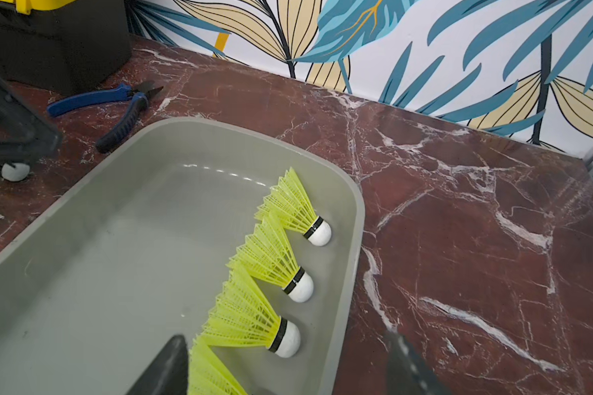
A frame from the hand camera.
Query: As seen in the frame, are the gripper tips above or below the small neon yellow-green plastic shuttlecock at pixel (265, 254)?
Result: The gripper tips appear below the small neon yellow-green plastic shuttlecock at pixel (265, 254) in the frame.
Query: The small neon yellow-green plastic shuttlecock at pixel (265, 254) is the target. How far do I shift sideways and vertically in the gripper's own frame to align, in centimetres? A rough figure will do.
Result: It's 2 centimetres left and 12 centimetres down.
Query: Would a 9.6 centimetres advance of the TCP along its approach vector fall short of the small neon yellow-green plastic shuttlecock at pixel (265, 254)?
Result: Yes.
